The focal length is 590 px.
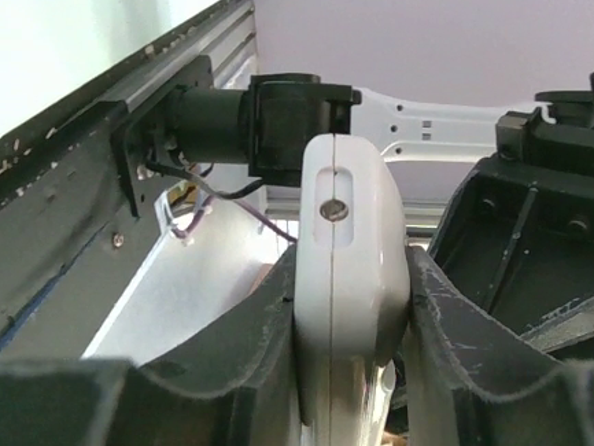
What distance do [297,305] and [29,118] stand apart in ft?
0.934

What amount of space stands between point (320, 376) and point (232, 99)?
0.397 metres

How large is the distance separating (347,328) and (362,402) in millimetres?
19

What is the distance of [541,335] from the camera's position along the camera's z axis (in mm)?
156

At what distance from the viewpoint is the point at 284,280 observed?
11.5 cm

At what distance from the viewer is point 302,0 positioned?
0.723m

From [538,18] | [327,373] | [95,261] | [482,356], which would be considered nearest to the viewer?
[482,356]

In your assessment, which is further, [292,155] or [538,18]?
[538,18]

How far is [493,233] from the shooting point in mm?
188

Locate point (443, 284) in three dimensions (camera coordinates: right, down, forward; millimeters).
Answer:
(28, 12, 110)

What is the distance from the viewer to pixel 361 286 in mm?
97

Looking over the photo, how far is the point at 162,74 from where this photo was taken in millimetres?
484

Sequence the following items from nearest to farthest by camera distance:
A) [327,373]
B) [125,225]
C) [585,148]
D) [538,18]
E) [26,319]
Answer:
[327,373] → [585,148] → [26,319] → [125,225] → [538,18]

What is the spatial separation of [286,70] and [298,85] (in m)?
0.345

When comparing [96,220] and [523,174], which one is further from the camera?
[96,220]

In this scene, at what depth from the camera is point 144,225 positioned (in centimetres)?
46.6

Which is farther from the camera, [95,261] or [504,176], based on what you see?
[95,261]

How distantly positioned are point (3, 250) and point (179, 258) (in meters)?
0.238

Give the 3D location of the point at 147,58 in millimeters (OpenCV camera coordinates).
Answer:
(-117, -131, 477)

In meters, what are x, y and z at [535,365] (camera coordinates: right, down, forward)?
(0.031, 0.018, 0.073)

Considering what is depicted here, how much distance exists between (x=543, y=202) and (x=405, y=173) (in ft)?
2.168

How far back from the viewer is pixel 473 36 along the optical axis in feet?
2.340

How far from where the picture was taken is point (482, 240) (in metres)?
0.188
